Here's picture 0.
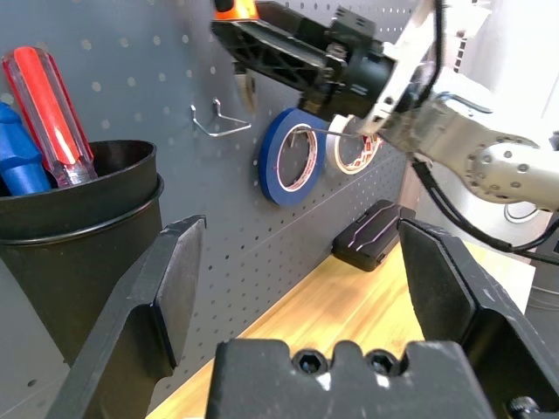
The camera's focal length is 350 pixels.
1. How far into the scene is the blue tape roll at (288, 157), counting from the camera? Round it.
41 centimeters
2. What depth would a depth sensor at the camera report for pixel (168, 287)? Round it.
9 centimeters
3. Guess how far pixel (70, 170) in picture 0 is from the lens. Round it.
18 centimeters
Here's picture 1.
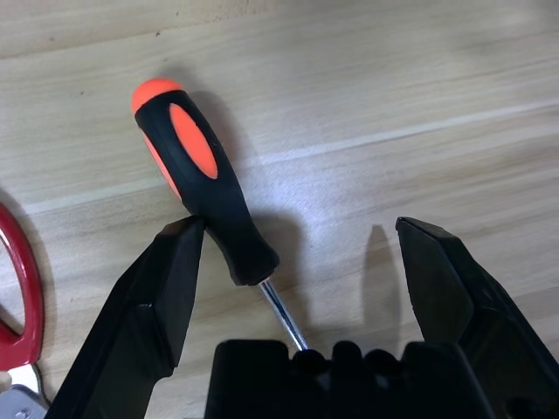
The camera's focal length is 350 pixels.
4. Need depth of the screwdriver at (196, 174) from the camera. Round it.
12 centimeters
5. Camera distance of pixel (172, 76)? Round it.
15 centimeters
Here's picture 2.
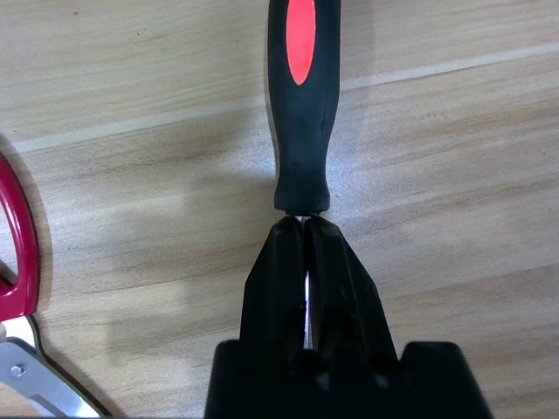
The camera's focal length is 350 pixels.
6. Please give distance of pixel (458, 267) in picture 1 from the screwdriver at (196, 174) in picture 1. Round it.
9 centimeters
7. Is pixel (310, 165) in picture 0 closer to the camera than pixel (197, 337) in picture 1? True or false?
False
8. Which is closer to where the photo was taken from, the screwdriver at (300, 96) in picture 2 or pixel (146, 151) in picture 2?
The screwdriver at (300, 96) in picture 2
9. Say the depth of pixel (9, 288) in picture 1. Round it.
14 centimeters
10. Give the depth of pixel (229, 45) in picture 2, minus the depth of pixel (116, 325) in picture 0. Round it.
5 centimeters
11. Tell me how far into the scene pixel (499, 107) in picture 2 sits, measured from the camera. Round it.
12 centimeters
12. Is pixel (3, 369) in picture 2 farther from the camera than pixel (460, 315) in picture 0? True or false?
True
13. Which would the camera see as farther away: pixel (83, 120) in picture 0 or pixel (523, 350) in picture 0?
Pixel (83, 120) in picture 0
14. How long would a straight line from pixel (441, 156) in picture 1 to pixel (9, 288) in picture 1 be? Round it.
19 centimeters
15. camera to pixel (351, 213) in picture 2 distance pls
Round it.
12 centimeters
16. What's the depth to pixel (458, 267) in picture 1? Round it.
9 centimeters
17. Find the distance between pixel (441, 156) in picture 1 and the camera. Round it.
15 centimeters
